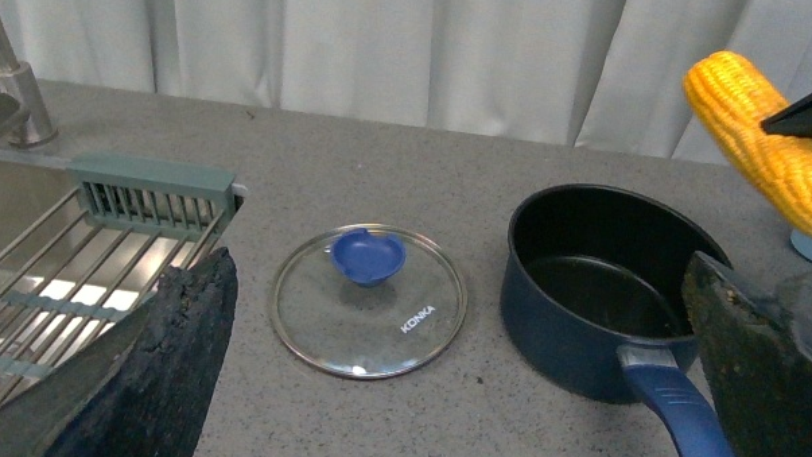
From the end effector fingertips to the corn seen at (731, 97) it is 30.3 cm.
